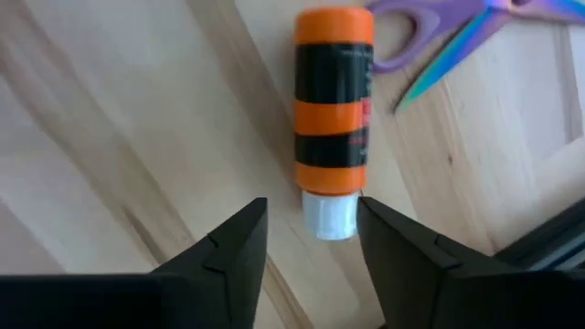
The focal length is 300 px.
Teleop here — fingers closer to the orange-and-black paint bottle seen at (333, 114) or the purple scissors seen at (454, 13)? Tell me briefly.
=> Nearer: the orange-and-black paint bottle
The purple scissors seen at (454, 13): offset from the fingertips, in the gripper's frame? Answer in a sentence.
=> Measured from the fingertips in the tool frame, the purple scissors seen at (454, 13) lie 7.4 cm to the right, 7.4 cm up and 7.5 cm forward.
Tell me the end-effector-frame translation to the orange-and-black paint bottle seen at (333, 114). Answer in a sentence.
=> The gripper should go 0.6 cm to the right, 3.1 cm up and 2.5 cm forward.
